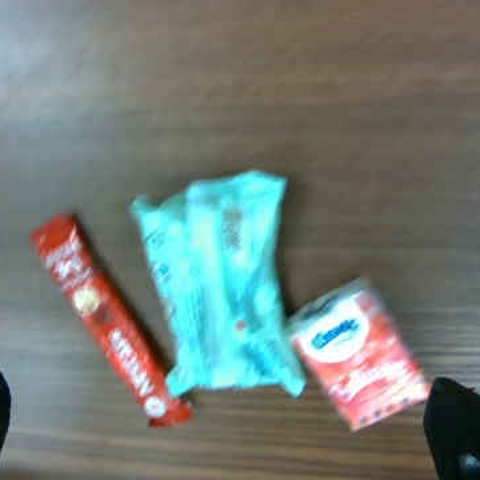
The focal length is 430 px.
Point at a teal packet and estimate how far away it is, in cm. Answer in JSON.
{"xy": [211, 228], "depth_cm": 22.2}
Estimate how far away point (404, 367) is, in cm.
23.4
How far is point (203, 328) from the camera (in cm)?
23.8
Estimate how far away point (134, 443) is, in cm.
30.9
